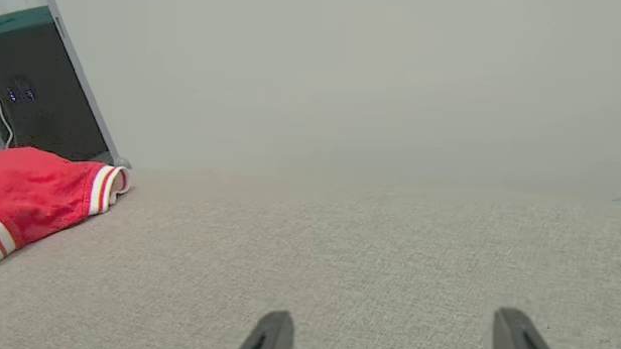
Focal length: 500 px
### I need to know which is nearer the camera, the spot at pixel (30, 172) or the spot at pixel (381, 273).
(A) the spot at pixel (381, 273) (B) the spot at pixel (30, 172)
A

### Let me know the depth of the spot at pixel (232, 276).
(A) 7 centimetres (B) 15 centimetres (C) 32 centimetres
C

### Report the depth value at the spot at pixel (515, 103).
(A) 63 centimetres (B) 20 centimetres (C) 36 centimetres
A

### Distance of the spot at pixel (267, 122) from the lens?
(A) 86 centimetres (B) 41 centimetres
A

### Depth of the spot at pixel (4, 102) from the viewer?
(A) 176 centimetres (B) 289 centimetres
A

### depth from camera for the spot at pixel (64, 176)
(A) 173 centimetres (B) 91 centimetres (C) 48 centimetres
C

